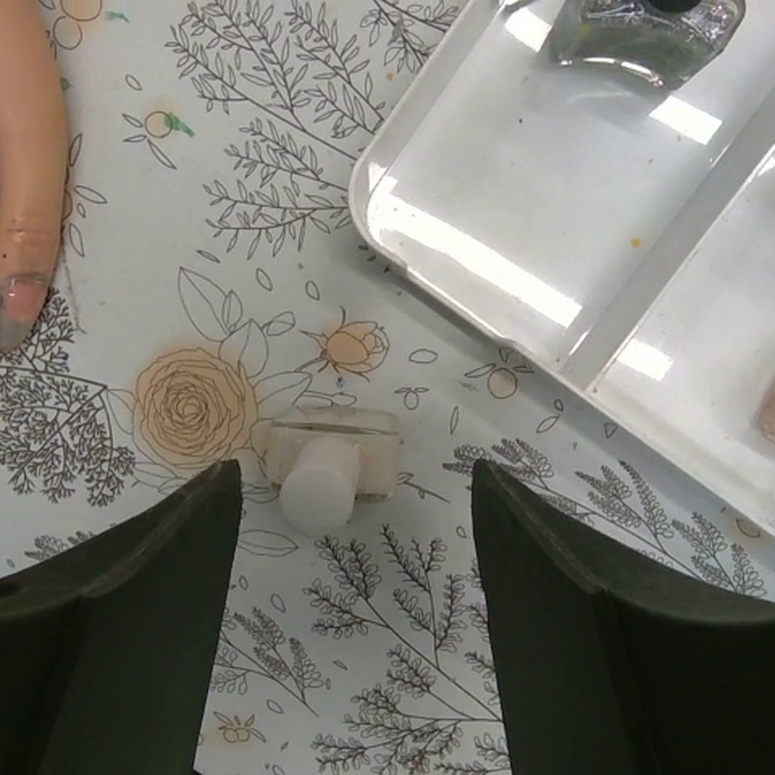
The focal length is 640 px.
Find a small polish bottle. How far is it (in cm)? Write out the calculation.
Location: (659, 41)
Opposite edges: (549, 45), (725, 45)
Size in the image = 725 - 549 = 176 px
Real size: about 4.5 cm
Distance from the camera = focal length * real size / size in the image = 640 * 4.5 / 176 = 16.4 cm
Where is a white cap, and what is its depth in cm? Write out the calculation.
Location: (318, 491)
Opposite edges: (286, 477), (355, 494)
Size in the image = sqrt((355 - 286)^2 + (494 - 477)^2) = 71 px
Real size: about 1.5 cm
Distance from the camera = focal length * real size / size in the image = 640 * 1.5 / 71 = 13.5 cm
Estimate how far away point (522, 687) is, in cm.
10.0
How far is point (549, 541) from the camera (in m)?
0.09
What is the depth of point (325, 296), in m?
0.20
